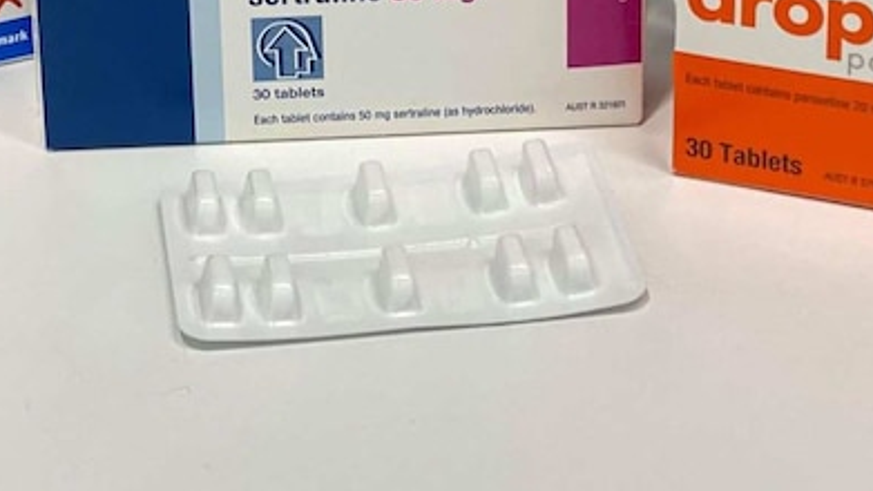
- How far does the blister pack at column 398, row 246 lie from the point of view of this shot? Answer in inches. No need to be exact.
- That's 29 in.
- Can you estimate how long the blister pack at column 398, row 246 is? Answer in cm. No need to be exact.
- Probably 9 cm.
